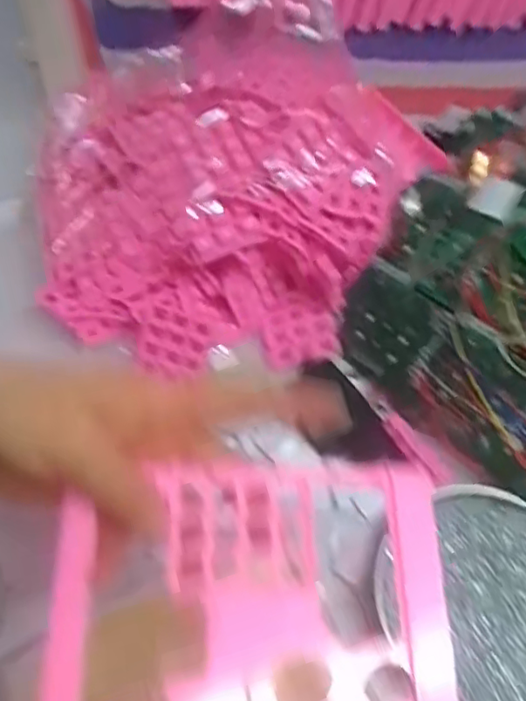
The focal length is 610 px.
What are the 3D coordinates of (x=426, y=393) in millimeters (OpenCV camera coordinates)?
(113, 30, 427)

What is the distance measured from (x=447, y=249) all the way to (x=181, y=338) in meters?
0.18

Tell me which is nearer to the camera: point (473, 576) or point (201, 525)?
point (201, 525)

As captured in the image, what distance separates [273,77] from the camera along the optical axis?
0.42 m

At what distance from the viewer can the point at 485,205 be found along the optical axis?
1.328ft

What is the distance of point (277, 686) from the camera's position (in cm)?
22.7

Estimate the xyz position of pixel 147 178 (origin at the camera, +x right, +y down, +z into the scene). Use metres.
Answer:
(-0.076, -0.112, 0.406)

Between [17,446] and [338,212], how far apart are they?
26.2 centimetres

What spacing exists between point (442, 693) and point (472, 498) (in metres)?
0.18

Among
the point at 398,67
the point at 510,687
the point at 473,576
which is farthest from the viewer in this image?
the point at 398,67

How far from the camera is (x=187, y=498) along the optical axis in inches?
10.37

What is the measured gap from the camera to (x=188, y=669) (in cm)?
22.4

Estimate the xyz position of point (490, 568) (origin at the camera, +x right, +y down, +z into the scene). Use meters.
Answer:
(0.146, 0.140, 0.390)

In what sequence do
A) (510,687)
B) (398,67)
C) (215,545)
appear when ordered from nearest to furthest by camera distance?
(215,545) < (510,687) < (398,67)

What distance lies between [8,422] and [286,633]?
5.51 inches

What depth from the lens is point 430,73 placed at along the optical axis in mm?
591

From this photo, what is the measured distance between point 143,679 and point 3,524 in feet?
0.67

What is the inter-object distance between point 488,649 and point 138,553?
0.773ft

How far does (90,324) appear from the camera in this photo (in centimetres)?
42.0

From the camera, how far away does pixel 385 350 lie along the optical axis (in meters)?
0.43

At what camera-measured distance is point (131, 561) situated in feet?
0.81

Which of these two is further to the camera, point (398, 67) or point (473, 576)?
point (398, 67)

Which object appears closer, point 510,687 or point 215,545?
point 215,545
